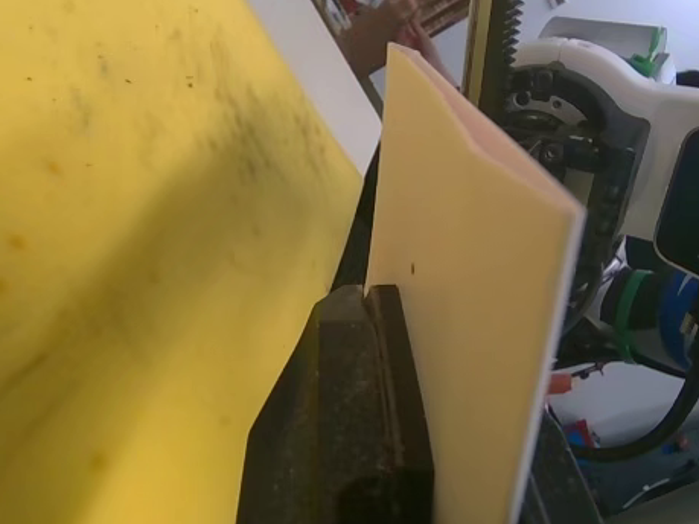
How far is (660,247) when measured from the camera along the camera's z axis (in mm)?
175

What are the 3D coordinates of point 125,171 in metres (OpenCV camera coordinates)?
(-0.080, -0.032, 0.211)

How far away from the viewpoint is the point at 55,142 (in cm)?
18.6

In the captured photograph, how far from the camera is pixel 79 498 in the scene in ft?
0.476

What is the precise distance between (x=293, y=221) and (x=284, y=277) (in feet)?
0.143

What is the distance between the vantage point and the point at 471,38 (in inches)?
6.41

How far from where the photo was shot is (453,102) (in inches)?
2.69

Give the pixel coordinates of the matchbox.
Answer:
[477,335]

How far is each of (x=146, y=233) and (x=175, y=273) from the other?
0.017 m

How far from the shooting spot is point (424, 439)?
0.205 ft

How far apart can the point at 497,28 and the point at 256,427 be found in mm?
130

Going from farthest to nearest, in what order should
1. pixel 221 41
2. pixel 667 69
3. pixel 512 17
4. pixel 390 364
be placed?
pixel 221 41
pixel 667 69
pixel 512 17
pixel 390 364

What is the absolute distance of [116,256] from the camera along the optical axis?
19.0cm

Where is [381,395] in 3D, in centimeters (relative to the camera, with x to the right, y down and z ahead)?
(0.3, 1.5, 6.6)

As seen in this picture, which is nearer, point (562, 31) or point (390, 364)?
point (390, 364)

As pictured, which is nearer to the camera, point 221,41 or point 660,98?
point 660,98

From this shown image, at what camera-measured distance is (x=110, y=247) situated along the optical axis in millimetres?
189

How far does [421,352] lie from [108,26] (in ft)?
0.739
